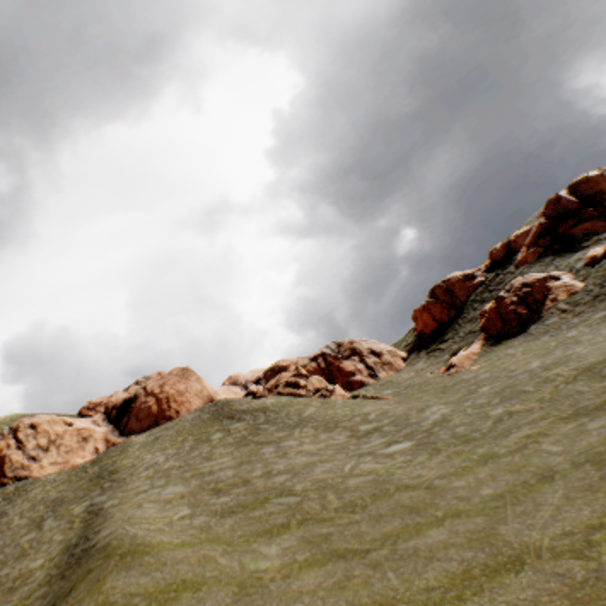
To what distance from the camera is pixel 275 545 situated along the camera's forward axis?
15.8m

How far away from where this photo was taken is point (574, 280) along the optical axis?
36950 millimetres

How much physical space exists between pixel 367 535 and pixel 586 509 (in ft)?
16.5

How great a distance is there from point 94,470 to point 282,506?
2230cm

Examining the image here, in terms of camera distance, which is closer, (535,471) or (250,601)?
(250,601)

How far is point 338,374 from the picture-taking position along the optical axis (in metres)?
47.6

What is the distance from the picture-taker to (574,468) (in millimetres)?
15177

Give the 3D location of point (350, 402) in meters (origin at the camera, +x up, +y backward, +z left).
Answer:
(-6.12, -34.86, -2.61)

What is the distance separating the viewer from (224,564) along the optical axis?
1464cm

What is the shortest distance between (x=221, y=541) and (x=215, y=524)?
1.92 m

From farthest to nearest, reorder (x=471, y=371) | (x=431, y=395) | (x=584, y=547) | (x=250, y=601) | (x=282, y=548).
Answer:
(x=471, y=371) > (x=431, y=395) > (x=282, y=548) > (x=250, y=601) > (x=584, y=547)

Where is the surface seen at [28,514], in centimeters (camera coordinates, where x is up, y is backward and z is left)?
(-1265, -3055, 1639)

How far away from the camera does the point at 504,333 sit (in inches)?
1522

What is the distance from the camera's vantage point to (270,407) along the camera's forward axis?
36.8 metres

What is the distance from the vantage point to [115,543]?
17.1m

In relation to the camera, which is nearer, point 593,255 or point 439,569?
point 439,569

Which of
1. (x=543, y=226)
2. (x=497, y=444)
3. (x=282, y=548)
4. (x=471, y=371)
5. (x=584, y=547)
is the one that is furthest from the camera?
(x=543, y=226)

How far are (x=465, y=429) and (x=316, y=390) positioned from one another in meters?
19.2

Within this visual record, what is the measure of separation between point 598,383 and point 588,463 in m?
6.78

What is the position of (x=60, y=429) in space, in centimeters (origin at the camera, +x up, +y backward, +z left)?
(-1214, -4918, 2319)

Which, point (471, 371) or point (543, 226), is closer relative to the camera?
point (471, 371)

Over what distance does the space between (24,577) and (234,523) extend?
9.78m

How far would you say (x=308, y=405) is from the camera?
3541cm
